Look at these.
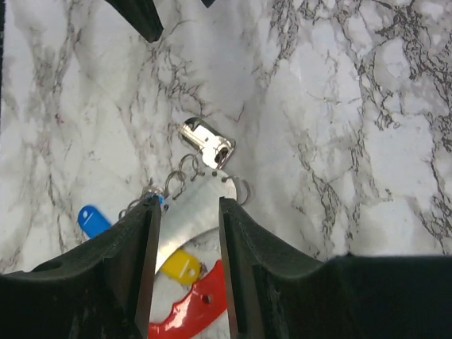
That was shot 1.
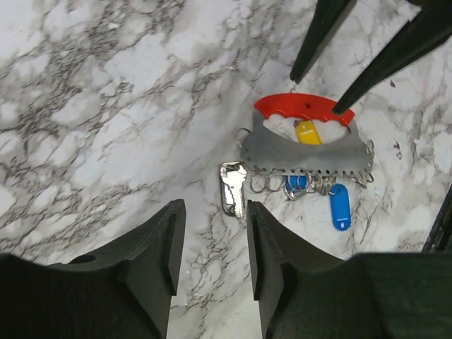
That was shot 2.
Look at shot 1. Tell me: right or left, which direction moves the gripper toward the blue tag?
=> left
